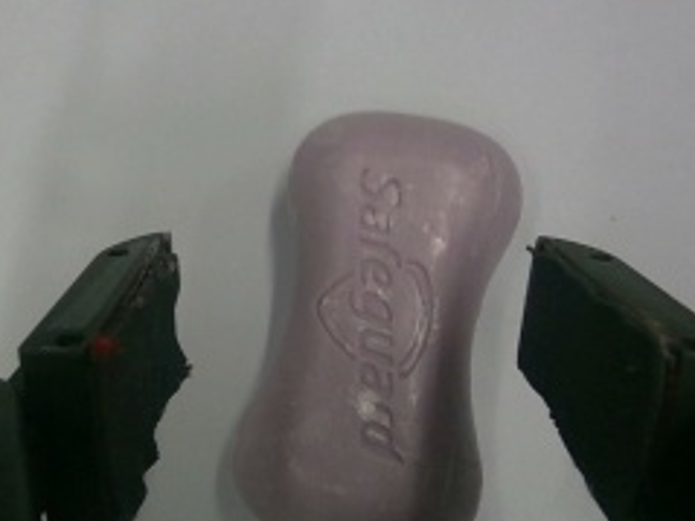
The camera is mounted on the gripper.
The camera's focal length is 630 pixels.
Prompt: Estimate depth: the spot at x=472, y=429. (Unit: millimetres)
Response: Roughly 128 millimetres from the viewpoint.

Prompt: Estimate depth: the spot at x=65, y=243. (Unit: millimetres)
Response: Roughly 162 millimetres from the viewpoint.

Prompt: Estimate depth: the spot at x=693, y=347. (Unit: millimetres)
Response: Roughly 74 millimetres from the viewpoint.

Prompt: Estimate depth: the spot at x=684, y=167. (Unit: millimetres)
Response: Roughly 161 millimetres from the viewpoint.

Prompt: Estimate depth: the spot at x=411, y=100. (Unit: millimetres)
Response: Roughly 167 millimetres from the viewpoint.

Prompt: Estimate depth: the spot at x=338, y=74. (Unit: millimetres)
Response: Roughly 169 millimetres from the viewpoint.

